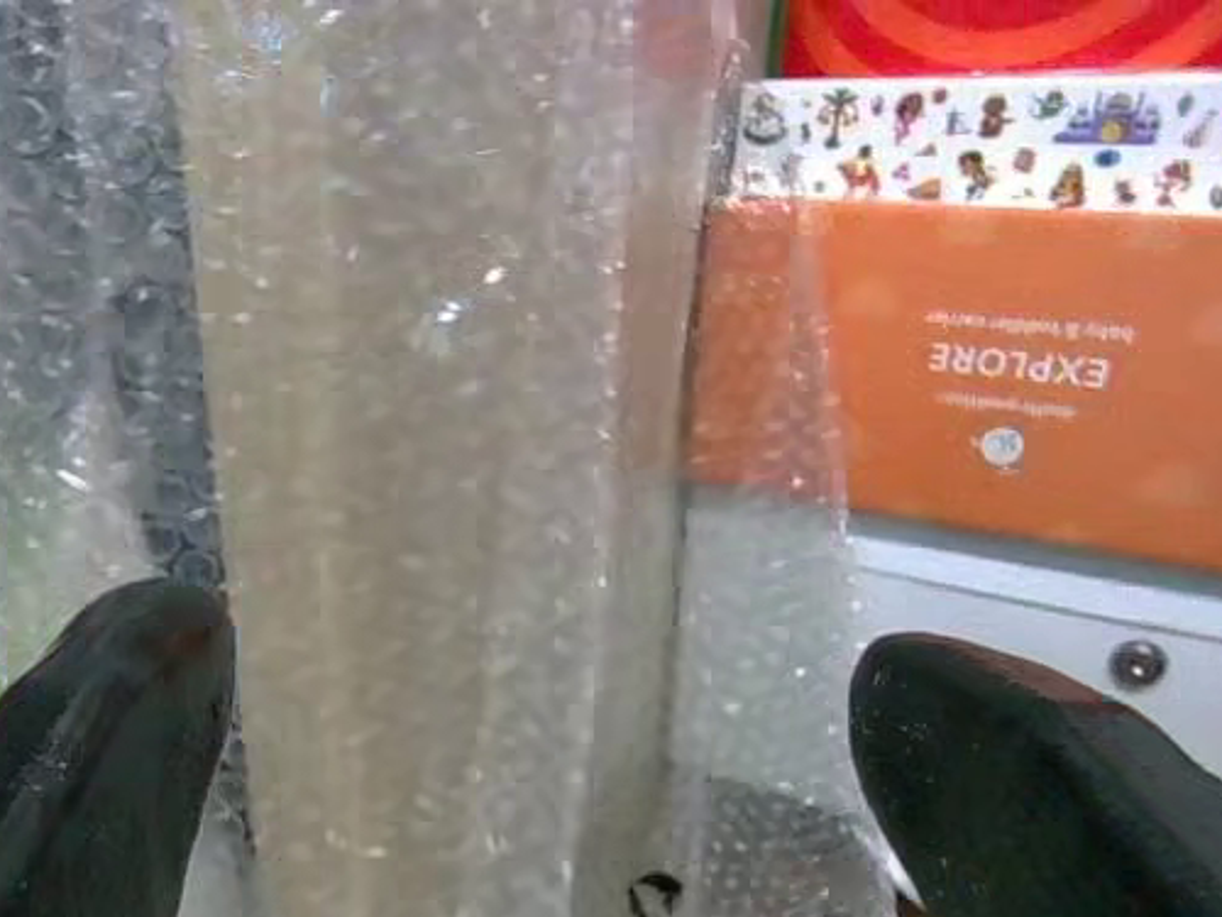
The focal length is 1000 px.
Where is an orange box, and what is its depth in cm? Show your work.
Pixel: (1044, 372)
Opposite edges: (973, 530), (988, 210)
Span in pixels = √((988 - 973)² + (530 - 210)²) = 320 px
True span ≈ 13.3 cm
Depth = focal length · true span / span in pixels = 1000 · 13.3 / 320 = 41.6 cm
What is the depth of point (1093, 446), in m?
0.409
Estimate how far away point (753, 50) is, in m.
0.453
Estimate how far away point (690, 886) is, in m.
0.563
